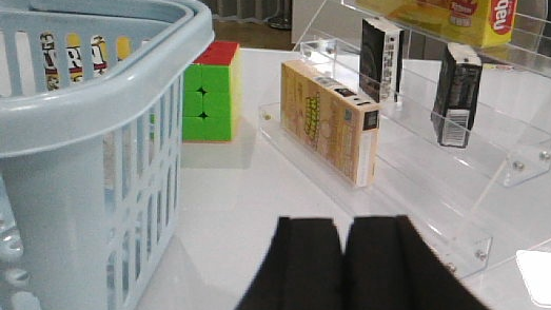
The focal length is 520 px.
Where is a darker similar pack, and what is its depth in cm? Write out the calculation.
Pixel: (458, 96)
Endpoints: (447, 146), (466, 47)
Apparent size = sqrt((466 - 447)**2 + (146 - 47)**2) = 101 px
True size ~ 8.1 cm
Depth = focal length * true size / apparent size = 520 * 8.1 / 101 = 41.7 cm
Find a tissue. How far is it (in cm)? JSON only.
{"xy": [382, 60], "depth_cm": 49.1}
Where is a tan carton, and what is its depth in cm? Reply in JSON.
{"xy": [329, 122], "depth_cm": 50.9}
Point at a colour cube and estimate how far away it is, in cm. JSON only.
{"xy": [211, 92], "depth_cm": 55.1}
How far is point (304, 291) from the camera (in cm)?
8.7
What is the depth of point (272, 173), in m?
0.53
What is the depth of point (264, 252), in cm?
41.3
